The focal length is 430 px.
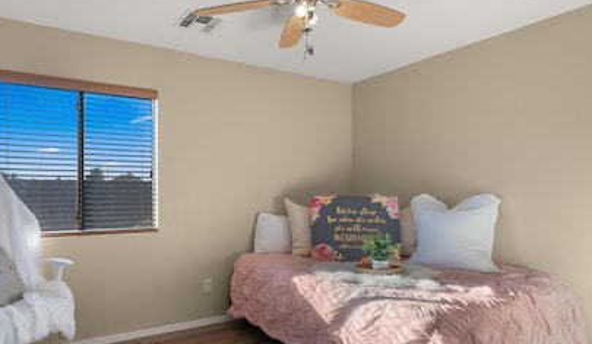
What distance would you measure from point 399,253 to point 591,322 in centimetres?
121

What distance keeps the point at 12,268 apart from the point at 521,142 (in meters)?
3.46

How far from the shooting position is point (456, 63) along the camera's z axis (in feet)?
11.6

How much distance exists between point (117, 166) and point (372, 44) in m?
2.18

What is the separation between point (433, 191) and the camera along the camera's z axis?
3.69 metres

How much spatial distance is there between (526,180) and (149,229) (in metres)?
2.79

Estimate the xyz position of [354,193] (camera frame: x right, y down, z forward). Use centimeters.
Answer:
(60, 24, 450)

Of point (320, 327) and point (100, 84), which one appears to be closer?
point (320, 327)

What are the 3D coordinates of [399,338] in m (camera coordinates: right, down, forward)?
(0.49, 0.79, 2.01)

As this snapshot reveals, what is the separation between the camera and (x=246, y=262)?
3.40 metres

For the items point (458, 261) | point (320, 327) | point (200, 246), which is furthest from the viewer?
point (200, 246)

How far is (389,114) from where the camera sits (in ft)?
13.5

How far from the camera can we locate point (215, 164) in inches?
142

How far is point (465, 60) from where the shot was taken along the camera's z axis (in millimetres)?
3490

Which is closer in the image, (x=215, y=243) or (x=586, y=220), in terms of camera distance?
(x=586, y=220)

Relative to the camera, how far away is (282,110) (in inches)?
160

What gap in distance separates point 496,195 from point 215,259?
7.42ft

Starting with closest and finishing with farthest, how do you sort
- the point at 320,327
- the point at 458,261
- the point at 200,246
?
the point at 320,327, the point at 458,261, the point at 200,246

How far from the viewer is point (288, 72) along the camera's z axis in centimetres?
409

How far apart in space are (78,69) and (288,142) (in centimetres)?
189

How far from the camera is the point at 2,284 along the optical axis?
91.0 inches

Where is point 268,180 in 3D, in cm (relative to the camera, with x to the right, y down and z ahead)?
(-27, 9, 392)
